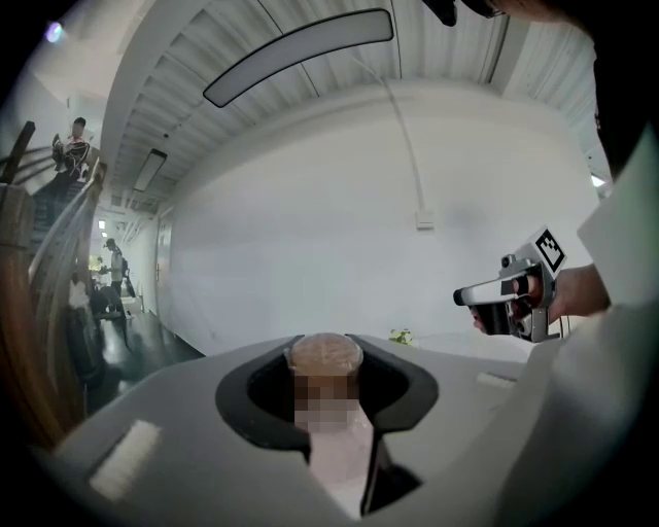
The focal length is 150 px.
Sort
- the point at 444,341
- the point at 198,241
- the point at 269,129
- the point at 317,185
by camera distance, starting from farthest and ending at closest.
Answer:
the point at 198,241
the point at 269,129
the point at 317,185
the point at 444,341

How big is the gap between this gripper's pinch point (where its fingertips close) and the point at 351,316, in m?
0.798

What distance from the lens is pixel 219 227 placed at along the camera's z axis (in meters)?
1.334

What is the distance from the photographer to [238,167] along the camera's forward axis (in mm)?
1318

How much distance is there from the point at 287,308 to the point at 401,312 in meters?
0.703

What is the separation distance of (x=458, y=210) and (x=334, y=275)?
801 mm

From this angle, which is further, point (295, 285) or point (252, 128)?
point (252, 128)

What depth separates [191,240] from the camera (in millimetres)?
1569

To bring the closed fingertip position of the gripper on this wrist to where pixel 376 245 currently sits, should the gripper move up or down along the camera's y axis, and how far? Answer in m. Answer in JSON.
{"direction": "up", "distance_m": 0.143}

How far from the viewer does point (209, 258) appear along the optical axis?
1.370m

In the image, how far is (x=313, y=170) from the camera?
1.001 meters

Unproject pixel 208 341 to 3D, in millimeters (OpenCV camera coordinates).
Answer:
(-1315, 877, 1346)

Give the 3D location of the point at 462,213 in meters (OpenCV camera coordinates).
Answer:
(0.734, -0.263, 0.671)

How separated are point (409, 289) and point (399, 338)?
370 millimetres

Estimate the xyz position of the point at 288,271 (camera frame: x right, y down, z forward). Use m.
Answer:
(-0.263, 0.064, 1.014)

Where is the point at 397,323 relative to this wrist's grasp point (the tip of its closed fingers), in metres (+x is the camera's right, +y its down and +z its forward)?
(0.368, 0.282, 0.654)

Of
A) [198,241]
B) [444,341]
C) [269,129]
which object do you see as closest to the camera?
[444,341]

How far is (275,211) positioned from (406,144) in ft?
3.306

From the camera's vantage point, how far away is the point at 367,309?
0.826 meters

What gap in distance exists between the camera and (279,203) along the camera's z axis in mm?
1081

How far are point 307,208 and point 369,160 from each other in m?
0.511

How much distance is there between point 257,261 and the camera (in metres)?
1.118

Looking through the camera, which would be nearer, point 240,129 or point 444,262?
point 444,262

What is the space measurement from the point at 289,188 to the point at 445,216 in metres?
1.021

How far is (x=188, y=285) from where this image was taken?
1.535 m

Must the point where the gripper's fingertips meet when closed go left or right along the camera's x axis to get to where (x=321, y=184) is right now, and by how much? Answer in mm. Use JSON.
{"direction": "left", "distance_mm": 51}

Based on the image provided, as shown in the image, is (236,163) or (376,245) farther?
(236,163)
